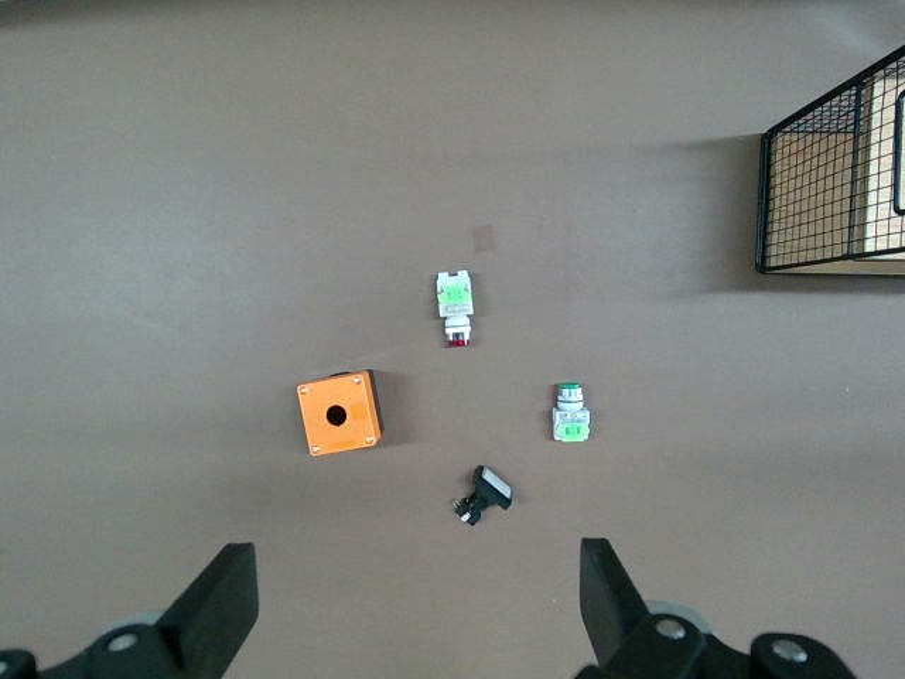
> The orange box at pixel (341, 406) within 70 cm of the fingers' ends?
Yes
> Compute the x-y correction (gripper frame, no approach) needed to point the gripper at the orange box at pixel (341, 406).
11.3 cm to the left; 3.9 cm down
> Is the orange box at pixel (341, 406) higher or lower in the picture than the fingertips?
Higher
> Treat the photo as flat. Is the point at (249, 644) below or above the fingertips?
Below
